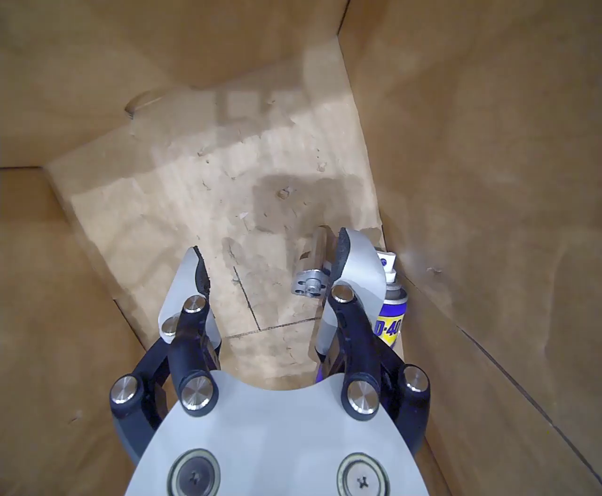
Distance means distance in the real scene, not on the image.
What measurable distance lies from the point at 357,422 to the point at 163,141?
174mm

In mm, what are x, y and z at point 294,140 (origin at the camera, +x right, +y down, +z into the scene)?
(5, -64, 140)

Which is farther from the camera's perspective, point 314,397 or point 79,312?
point 79,312

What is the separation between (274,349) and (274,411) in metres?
0.137

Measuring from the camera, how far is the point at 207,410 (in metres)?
0.063

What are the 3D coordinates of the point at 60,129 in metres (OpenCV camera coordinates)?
(-0.129, -0.066, 0.123)

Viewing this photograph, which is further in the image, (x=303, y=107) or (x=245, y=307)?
(x=245, y=307)

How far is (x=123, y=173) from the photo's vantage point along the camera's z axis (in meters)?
0.152

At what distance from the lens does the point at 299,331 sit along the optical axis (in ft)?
0.613

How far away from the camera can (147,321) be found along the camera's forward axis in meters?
0.192

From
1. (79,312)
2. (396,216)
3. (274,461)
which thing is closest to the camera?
(274,461)

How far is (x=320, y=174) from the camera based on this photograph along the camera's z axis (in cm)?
14.6

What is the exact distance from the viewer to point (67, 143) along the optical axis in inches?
5.44

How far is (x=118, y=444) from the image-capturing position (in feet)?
0.516

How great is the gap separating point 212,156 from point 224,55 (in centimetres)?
5.6

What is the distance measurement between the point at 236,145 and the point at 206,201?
4.3cm

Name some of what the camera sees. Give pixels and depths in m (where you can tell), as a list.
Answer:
- metal cylinder [312,274]
- spray can [389,312]: 0.139 m
- box [471,165]

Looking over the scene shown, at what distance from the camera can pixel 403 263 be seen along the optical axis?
0.449ft
